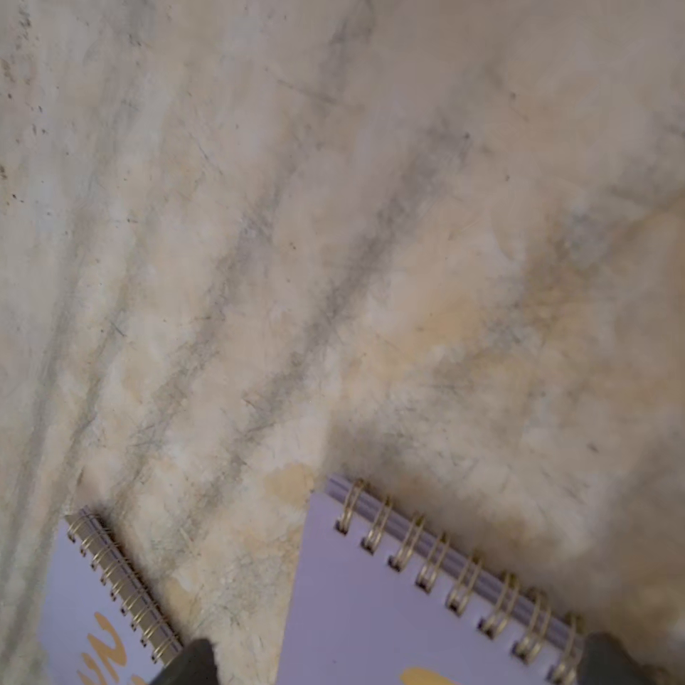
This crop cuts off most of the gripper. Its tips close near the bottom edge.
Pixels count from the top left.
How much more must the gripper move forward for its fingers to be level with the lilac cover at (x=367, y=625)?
0.029 m
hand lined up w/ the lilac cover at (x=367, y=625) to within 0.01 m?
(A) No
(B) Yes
A
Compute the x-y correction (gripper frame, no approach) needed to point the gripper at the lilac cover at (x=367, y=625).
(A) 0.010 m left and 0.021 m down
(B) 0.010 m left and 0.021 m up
A
